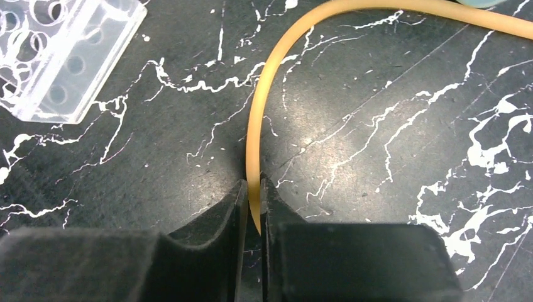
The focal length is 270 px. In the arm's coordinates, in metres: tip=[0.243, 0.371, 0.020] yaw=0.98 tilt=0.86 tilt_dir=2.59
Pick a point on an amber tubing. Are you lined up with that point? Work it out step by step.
Amber tubing: at (258, 107)
Where the gripper would land if lowered vertically: (253, 184)
Offset right in the image ≈ 0.003 m
Offset up in the image ≈ 0.042 m
Image right, in the arm's axes = (cos(yaw), sin(yaw)) = (cos(0.98), sin(0.98)) = (0.557, 0.830)
Image up, in the arm's axes = (-sin(yaw), cos(yaw)) = (-0.830, 0.557)
Move = offset right × image right + offset up × image up = 0.003 × (0.557, 0.830) + 0.042 × (-0.830, 0.557) = (-0.033, 0.026) m
New position = tip + move = (0.243, 0.371) + (-0.033, 0.026) = (0.210, 0.397) m
Length of the move = √((-0.033)² + 0.026²) = 0.042 m
Lined up (within 0.02 m)? 0.042 ≥ 0.02, so no
